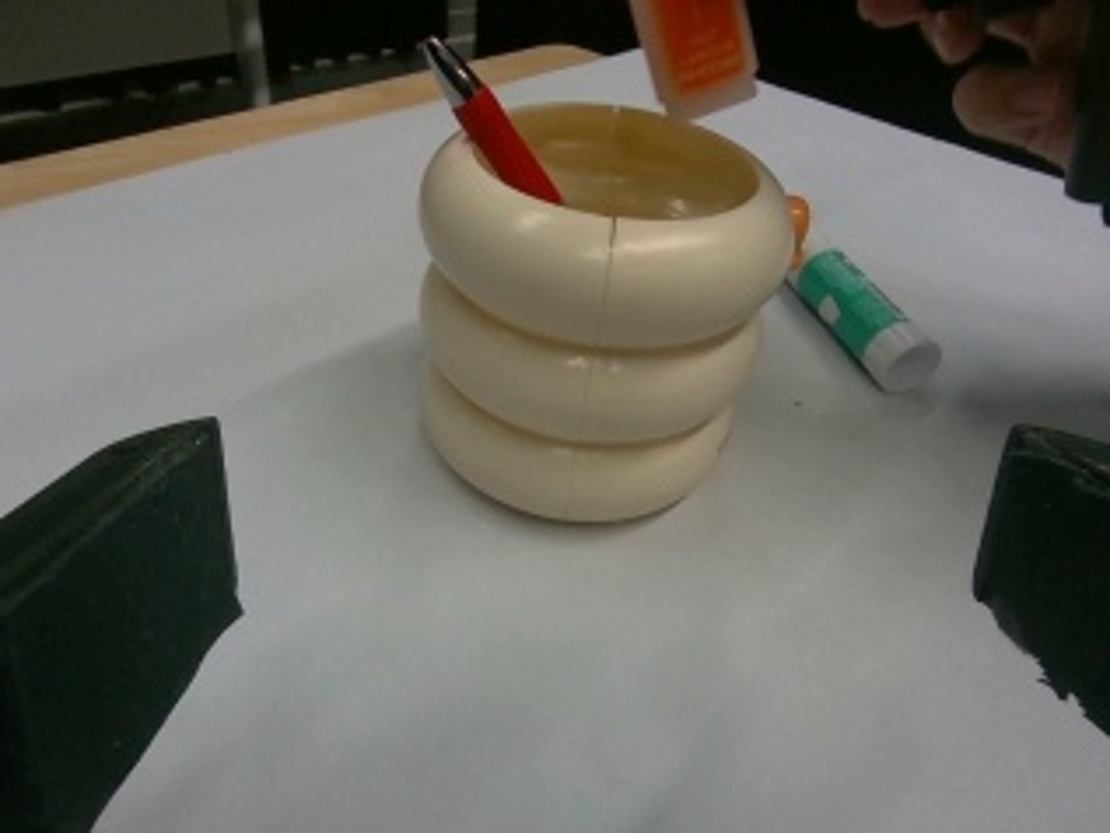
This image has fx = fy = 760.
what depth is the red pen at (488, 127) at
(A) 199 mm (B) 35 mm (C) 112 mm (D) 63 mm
(A)
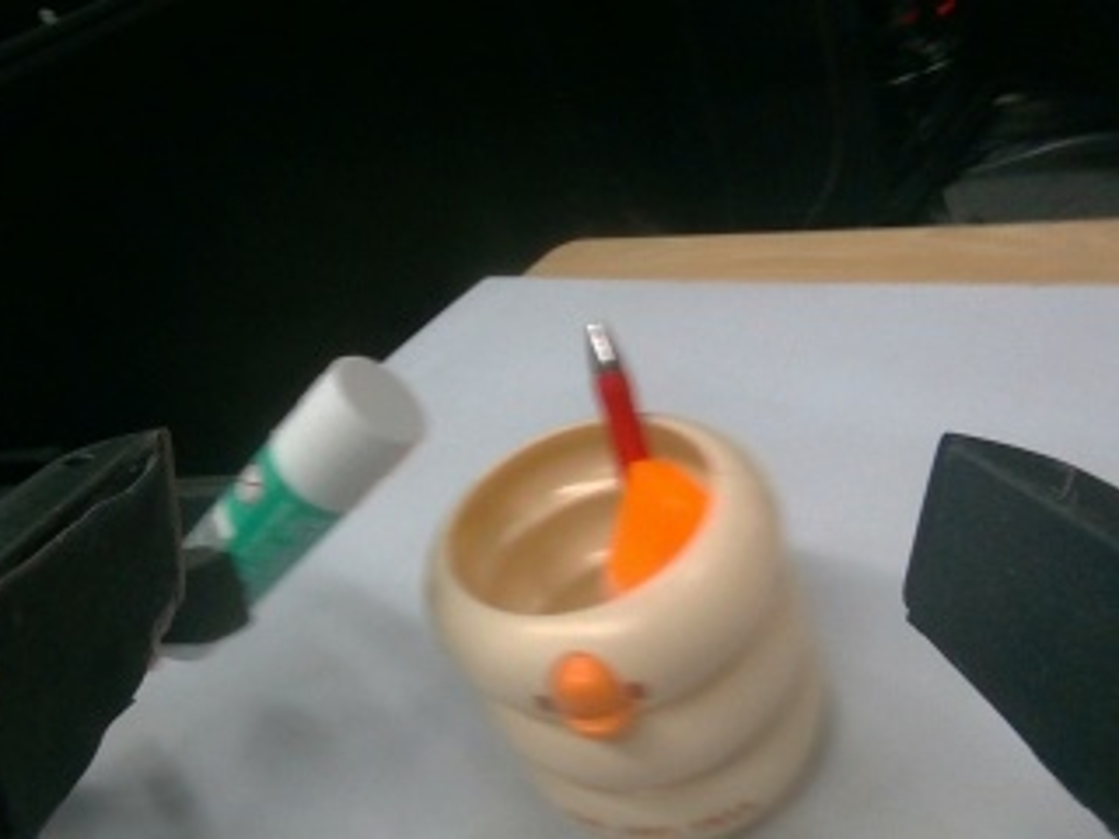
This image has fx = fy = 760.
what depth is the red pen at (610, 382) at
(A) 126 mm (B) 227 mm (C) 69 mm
(B)
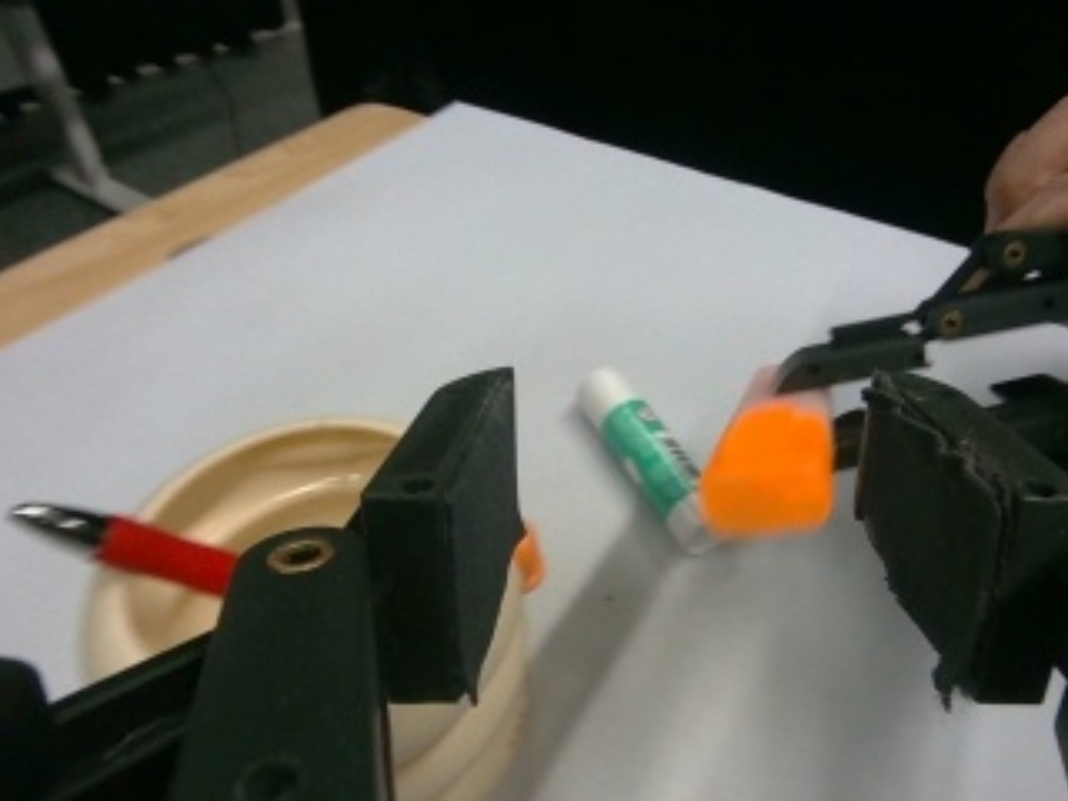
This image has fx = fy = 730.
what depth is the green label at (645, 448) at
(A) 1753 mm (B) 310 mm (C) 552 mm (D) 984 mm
(B)
